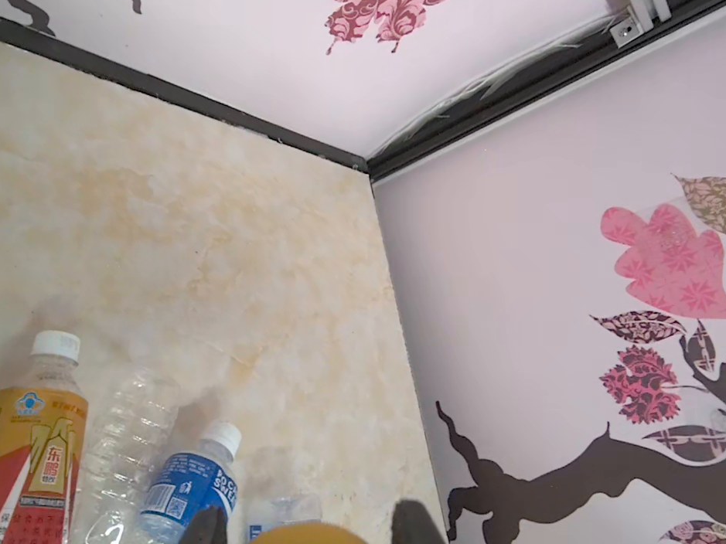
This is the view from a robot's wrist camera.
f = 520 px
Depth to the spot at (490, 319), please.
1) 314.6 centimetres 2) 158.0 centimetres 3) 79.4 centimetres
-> 3) 79.4 centimetres
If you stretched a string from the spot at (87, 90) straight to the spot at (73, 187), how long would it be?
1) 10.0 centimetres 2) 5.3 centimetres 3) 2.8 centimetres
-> 1) 10.0 centimetres
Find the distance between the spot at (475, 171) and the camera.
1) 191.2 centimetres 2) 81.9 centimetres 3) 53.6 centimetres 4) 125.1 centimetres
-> 2) 81.9 centimetres
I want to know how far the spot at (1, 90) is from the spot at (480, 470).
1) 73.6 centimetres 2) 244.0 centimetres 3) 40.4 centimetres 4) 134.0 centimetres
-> 1) 73.6 centimetres
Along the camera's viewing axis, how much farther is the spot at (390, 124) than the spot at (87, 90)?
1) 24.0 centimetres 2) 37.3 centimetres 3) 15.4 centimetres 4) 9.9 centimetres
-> 2) 37.3 centimetres
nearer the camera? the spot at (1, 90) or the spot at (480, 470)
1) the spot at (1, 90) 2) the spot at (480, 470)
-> 1) the spot at (1, 90)
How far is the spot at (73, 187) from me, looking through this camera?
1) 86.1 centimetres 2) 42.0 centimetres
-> 2) 42.0 centimetres
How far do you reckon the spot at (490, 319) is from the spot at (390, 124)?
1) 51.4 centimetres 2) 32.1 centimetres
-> 2) 32.1 centimetres
